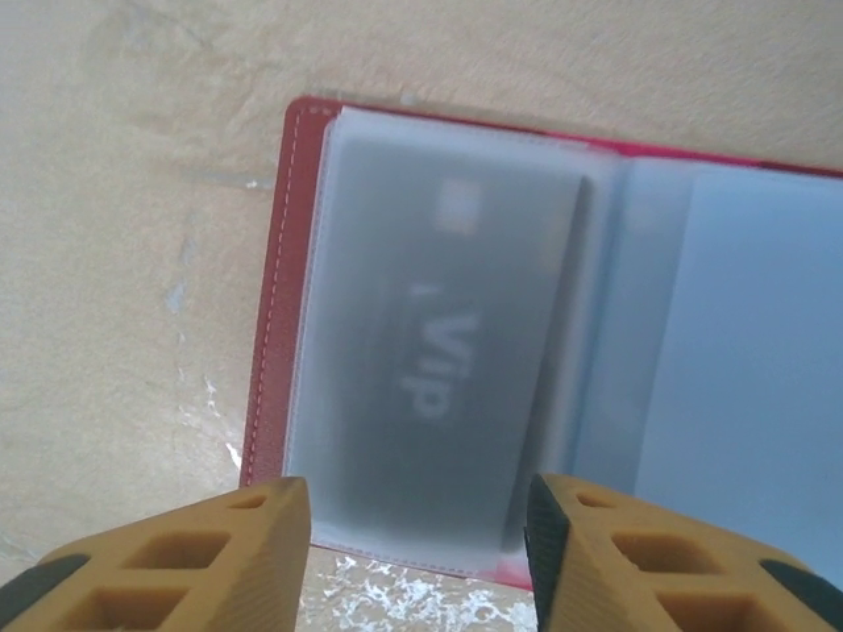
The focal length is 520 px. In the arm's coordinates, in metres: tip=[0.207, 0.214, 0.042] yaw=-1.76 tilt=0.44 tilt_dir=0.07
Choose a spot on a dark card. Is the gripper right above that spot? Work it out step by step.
Dark card: at (443, 356)
Where the gripper would land: (436, 456)
Offset right in the image: about 0.002 m
Offset up in the image: about 0.024 m
Image right, in the arm's axes = (cos(yaw), sin(yaw)) = (cos(-1.76), sin(-1.76)) = (-0.188, -0.982)
Image up, in the arm's axes = (-sin(yaw), cos(yaw)) = (0.982, -0.188)
Move = offset right * image right + offset up * image up = 0.002 * (-0.188, -0.982) + 0.024 * (0.982, -0.188) = (0.023, -0.006) m
Target = tip + move = (0.207, 0.214) + (0.023, -0.006) = (0.230, 0.208) m
Length of the move = sqrt(0.023^2 + (-0.006)^2) = 0.024 m
Lined up (within 0.02 m)? 0.024 >= 0.02, so no
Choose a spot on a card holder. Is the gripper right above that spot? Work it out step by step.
Card holder: at (634, 370)
Where the gripper would land: (436, 456)
Offset right in the image: about 0.044 m
Offset up in the image: about 0.021 m
Image right, in the arm's axes = (cos(yaw), sin(yaw)) = (cos(-1.76), sin(-1.76)) = (-0.188, -0.982)
Image up, in the arm's axes = (-sin(yaw), cos(yaw)) = (0.982, -0.188)
Move = offset right * image right + offset up * image up = 0.044 * (-0.188, -0.982) + 0.021 * (0.982, -0.188) = (0.012, -0.047) m
Target = tip + move = (0.207, 0.214) + (0.012, -0.047) = (0.219, 0.167) m
Length of the move = sqrt(0.012^2 + (-0.047)^2) = 0.049 m
Lined up (within 0.02 m)? 0.049 >= 0.02, so no
